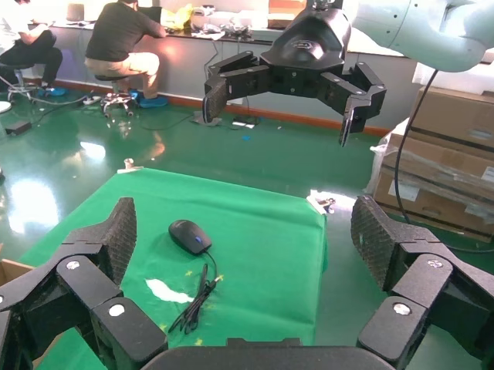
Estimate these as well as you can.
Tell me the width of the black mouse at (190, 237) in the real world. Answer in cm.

It measures about 5.7 cm.

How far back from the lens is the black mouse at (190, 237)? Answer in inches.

It's roughly 28.3 in from the lens.

